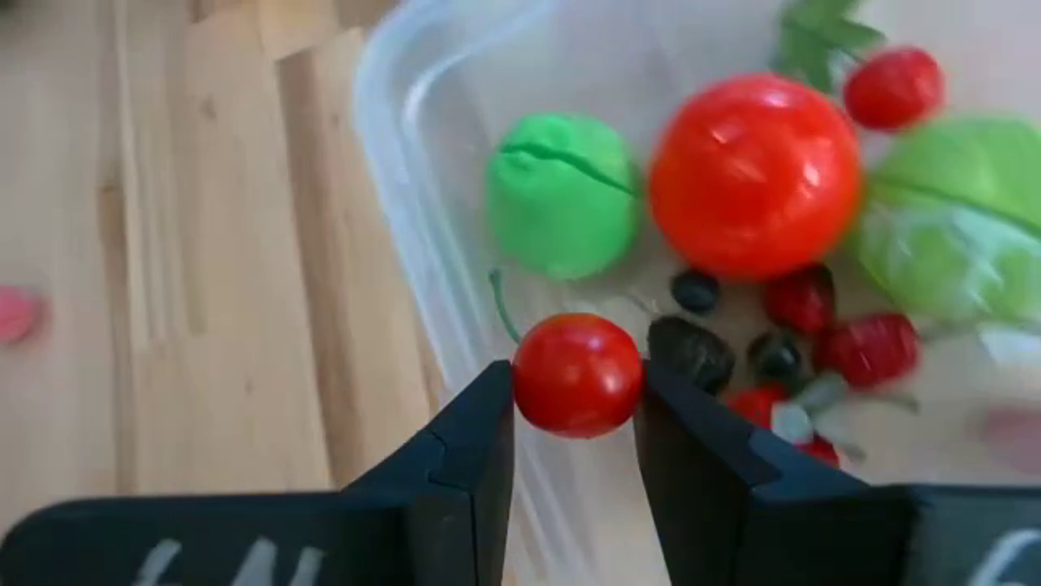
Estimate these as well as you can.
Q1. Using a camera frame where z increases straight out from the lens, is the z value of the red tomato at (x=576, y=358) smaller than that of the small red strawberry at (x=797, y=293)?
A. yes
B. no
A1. A. yes

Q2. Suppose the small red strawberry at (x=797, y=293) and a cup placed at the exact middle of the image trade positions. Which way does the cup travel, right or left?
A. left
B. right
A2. B. right

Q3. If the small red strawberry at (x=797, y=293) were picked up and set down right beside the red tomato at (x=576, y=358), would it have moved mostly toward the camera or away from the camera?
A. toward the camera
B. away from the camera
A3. A. toward the camera

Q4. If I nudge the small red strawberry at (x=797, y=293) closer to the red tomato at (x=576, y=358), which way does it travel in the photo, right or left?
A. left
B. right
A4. A. left

